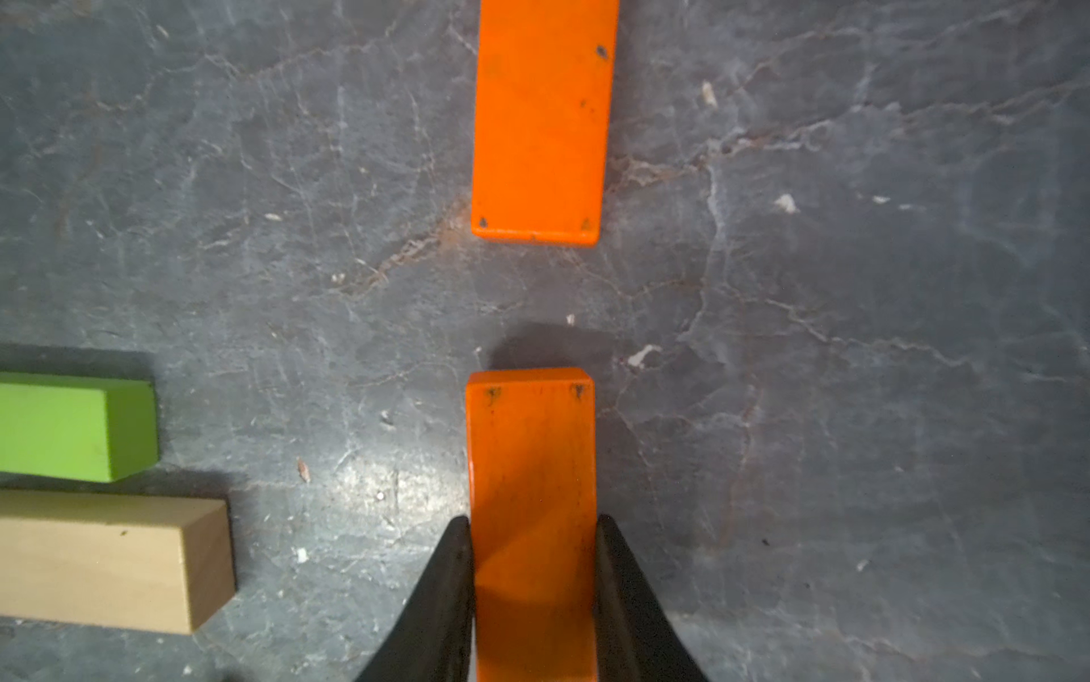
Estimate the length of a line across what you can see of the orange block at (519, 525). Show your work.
Real span ≈ 2.8 cm
Opposite edges: (470, 527), (595, 524)
Span in pixels = sqrt((595 - 470)^2 + (527 - 524)^2) = 125 px
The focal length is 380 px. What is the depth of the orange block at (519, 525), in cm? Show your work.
Depth = focal length * real span / span in pixels = 380 * 2.8 / 125 = 8.5 cm
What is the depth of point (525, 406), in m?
0.084
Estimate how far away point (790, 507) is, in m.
0.099
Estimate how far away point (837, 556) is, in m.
0.099
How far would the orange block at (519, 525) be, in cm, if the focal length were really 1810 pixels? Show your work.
Depth = focal length * real span / span in pixels = 1810 * 2.8 / 125 = 40.5 cm
